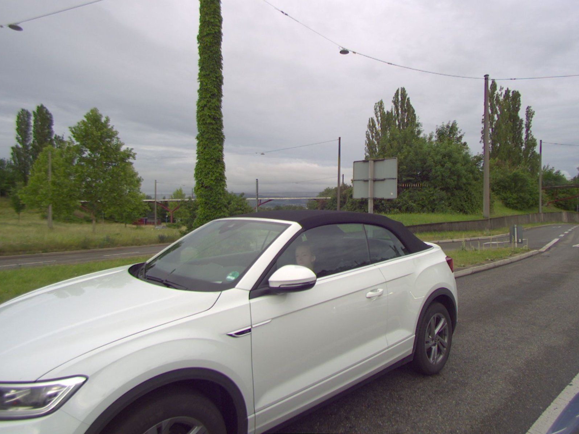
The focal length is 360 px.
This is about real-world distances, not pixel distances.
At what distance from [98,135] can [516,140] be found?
79.5 meters

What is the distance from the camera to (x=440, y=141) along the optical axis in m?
34.3

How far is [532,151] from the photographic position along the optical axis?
6347 centimetres

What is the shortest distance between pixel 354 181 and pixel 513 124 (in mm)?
77520

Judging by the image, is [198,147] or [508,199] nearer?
[198,147]

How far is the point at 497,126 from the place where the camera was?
64.0 m

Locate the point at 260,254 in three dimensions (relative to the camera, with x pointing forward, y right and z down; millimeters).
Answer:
(3898, -310, 389)

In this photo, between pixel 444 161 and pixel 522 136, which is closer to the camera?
pixel 444 161

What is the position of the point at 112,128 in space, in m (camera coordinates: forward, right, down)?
(31.49, -15.21, -7.37)

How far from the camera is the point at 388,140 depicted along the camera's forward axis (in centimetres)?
3928

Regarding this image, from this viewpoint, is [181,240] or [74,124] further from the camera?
[74,124]

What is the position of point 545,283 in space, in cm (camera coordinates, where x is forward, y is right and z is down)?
(760, 555, 139)

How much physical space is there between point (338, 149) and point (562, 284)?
3594cm

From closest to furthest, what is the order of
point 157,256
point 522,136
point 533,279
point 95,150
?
point 157,256 < point 533,279 < point 95,150 < point 522,136

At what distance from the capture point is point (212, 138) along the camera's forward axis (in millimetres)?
14425

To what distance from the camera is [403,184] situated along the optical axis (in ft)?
111

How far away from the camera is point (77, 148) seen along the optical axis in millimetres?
29769

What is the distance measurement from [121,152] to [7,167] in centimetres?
7061

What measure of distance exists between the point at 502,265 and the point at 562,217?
63.1 meters

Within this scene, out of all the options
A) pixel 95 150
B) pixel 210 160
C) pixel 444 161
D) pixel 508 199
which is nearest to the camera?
pixel 210 160

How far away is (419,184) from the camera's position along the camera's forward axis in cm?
3312

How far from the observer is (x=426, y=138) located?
1575 inches

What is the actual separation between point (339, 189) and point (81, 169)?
3346 centimetres
